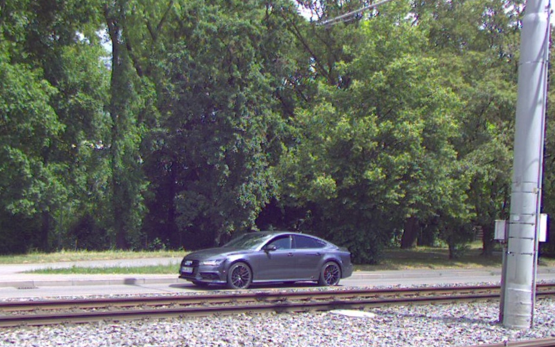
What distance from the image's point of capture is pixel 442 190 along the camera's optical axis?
24085mm

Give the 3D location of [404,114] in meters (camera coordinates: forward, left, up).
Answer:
(24.29, -4.44, 2.01)

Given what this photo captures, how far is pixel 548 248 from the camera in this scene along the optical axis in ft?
113

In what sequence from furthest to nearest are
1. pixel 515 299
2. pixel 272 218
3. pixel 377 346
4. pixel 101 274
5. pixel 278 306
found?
1. pixel 272 218
2. pixel 101 274
3. pixel 278 306
4. pixel 515 299
5. pixel 377 346

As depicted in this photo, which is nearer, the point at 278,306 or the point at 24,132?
the point at 278,306

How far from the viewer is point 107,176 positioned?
3002cm

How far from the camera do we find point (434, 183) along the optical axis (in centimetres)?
2408

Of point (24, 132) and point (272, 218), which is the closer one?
point (24, 132)

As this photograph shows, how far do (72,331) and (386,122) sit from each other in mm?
17179

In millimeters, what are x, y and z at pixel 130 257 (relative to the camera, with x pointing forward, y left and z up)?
(21947, 5252, -2831)

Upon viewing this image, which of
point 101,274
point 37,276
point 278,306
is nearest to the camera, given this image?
point 278,306

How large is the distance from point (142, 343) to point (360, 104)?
19.7 m

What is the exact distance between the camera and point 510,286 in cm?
1055

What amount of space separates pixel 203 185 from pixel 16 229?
1654 centimetres

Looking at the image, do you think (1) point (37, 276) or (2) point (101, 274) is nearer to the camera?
(1) point (37, 276)

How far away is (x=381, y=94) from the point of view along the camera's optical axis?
23.5 meters

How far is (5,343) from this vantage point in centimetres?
700

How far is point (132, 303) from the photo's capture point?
10847 millimetres

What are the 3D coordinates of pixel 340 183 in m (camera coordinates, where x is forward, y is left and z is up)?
(24.08, -2.22, -0.36)

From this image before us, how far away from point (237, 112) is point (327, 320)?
19633 mm

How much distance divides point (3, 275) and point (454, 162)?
722 inches

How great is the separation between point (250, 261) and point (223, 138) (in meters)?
13.6

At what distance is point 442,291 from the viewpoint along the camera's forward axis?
45.6 ft
